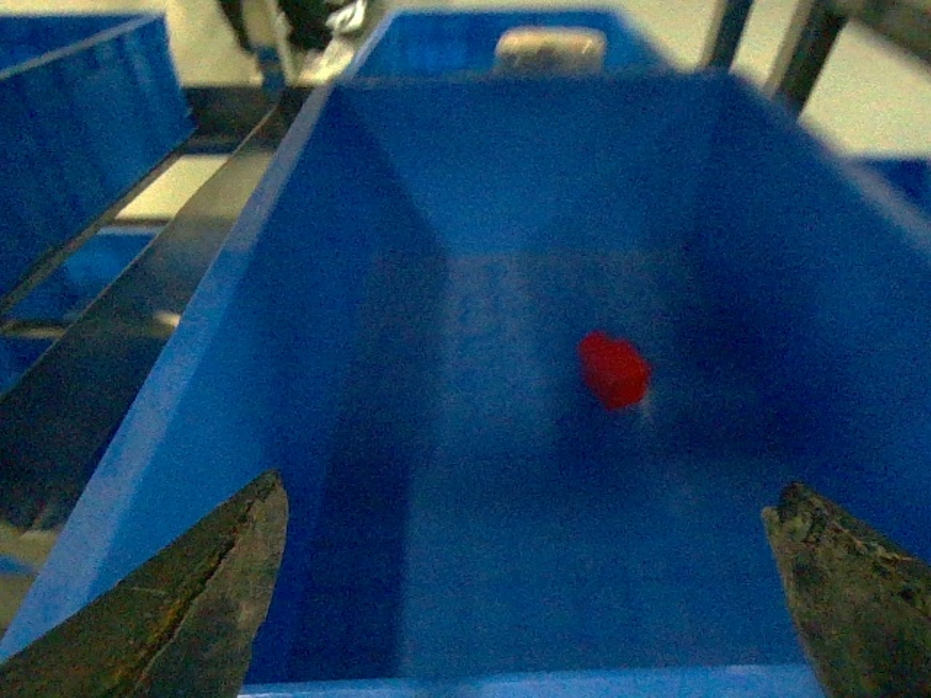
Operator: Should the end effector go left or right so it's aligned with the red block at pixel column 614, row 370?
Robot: Right
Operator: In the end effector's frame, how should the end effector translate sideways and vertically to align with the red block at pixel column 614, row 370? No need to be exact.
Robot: 9 cm to the right, 15 cm down
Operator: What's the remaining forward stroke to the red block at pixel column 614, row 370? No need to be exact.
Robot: 29 cm
